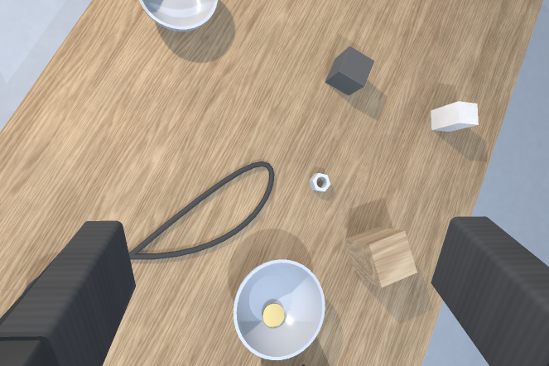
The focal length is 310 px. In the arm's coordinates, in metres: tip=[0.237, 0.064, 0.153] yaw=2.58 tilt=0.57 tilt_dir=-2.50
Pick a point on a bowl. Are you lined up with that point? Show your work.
Bowl: at (294, 301)
Where the gripper would land: (205, 212)
Gap right in the image ≈ 0.094 m
Gap up in the image ≈ -0.095 m
Image right, in the arm's axes = (cos(yaw), sin(yaw)) = (cos(2.58), sin(2.58)) = (-0.846, 0.533)
Image up, in the arm's axes = (-sin(yaw), cos(yaw)) = (-0.533, -0.846)
Move = gap right × image right + gap up × image up = 0.094 × (-0.846, 0.533) + (-0.095) × (-0.533, -0.846) = (-0.029, 0.130) m
New position = tip + move = (0.237, 0.064) + (-0.029, 0.130) = (0.208, 0.194) m
Distance to move = √((-0.029)² + 0.130²) = 0.133 m
Lined up (within 0.02 m)? 0.133 ≥ 0.02, so no
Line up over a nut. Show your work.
Nut: at (325, 182)
Where the gripper would land: (205, 212)
Gap right in the image ≈ 0.134 m
Gap up in the image ≈ 0.031 m
Image right, in the arm's axes = (cos(yaw), sin(yaw)) = (cos(2.58), sin(2.58)) = (-0.846, 0.533)
Image up, in the arm's axes = (-sin(yaw), cos(yaw)) = (-0.533, -0.846)
Move = gap right × image right + gap up × image up = 0.134 × (-0.846, 0.533) + 0.031 × (-0.533, -0.846) = (-0.130, 0.045) m
New position = tip + move = (0.237, 0.064) + (-0.130, 0.045) = (0.107, 0.109) m
Distance to move = √((-0.130)² + 0.045²) = 0.138 m
Lined up before moving (within 0.02 m)? 0.138 ≥ 0.02, so no
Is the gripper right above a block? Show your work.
Block: at (349, 71)
Where the gripper would land: (205, 212)
Gap right in the image ≈ 0.154 m
Gap up in the image ≈ 0.153 m
Image right, in the arm's axes = (cos(yaw), sin(yaw)) = (cos(2.58), sin(2.58)) = (-0.846, 0.533)
Image up, in the arm's axes = (-sin(yaw), cos(yaw)) = (-0.533, -0.846)
Move = gap right × image right + gap up × image up = 0.154 × (-0.846, 0.533) + 0.153 × (-0.533, -0.846) = (-0.212, -0.047) m
New position = tip + move = (0.237, 0.064) + (-0.212, -0.047) = (0.025, 0.017) m
Distance to move = √((-0.212)² + (-0.047)²) = 0.217 m
Lined up (within 0.02 m)? 0.217 ≥ 0.02, so no
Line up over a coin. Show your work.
Coin: at (273, 315)
Where the gripper would land: (205, 212)
Gap right in the image ≈ 0.070 m
Gap up in the image ≈ -0.106 m
Image right, in the arm's axes = (cos(yaw), sin(yaw)) = (cos(2.58), sin(2.58)) = (-0.846, 0.533)
Image up, in the arm's axes = (-sin(yaw), cos(yaw)) = (-0.533, -0.846)
Move = gap right × image right + gap up × image up = 0.070 × (-0.846, 0.533) + (-0.106) × (-0.533, -0.846) = (-0.003, 0.127) m
New position = tip + move = (0.237, 0.064) + (-0.003, 0.127) = (0.234, 0.191) m
Distance to move = √((-0.003)² + 0.127²) = 0.127 m
Lined up before moving (within 0.02 m)? 0.127 ≥ 0.02, so no
